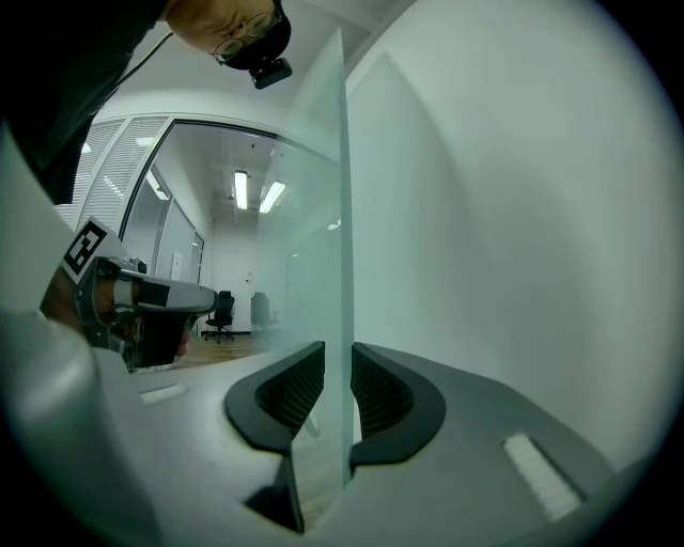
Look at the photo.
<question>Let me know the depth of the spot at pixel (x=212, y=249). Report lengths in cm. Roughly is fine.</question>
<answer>Somewhere near 316 cm.</answer>
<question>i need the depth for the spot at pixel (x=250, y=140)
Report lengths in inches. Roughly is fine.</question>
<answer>81 in.</answer>
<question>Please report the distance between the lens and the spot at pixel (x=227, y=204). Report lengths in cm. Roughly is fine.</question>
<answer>About 321 cm.</answer>
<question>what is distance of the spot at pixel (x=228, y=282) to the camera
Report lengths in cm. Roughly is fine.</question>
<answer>Roughly 322 cm.</answer>
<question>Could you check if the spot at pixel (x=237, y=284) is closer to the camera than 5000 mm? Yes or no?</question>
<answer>Yes.</answer>
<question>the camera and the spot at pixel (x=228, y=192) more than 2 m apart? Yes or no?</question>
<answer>Yes.</answer>
